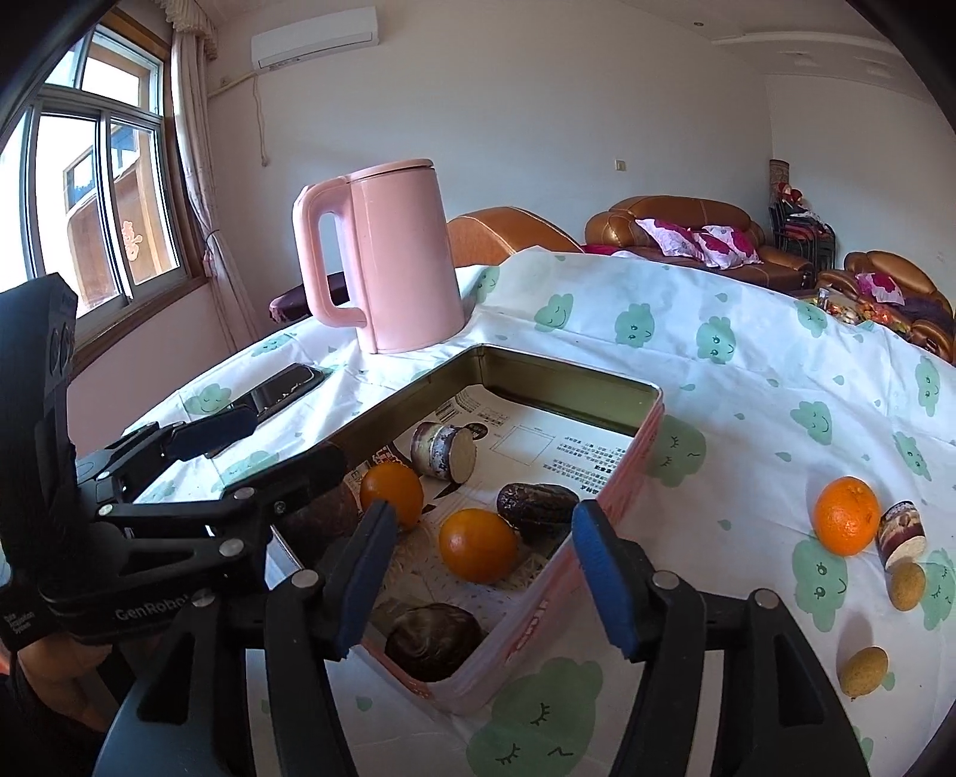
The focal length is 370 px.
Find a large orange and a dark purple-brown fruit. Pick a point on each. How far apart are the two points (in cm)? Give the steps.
Large orange: at (389, 481), depth ≈ 18.5 cm
Dark purple-brown fruit: at (429, 641), depth ≈ 11.6 cm
Difference across the image ≈ 5.7 cm
Depth difference = 18.5 − 11.6 = 6.9 cm
Total distance = √(difference across the image² + depth difference²) = √(5.7² + 6.9²) = 8.9 cm
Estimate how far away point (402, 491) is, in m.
0.184
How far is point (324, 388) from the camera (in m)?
0.351
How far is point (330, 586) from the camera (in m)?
0.072
